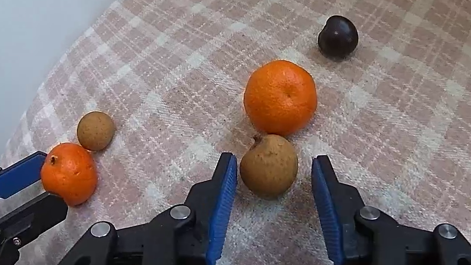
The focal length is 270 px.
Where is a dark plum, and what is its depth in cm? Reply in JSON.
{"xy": [338, 35], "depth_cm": 15.2}
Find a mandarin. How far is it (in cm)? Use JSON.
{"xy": [280, 97], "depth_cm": 12.3}
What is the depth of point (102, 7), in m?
0.240
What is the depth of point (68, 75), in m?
0.200
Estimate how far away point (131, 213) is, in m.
0.127
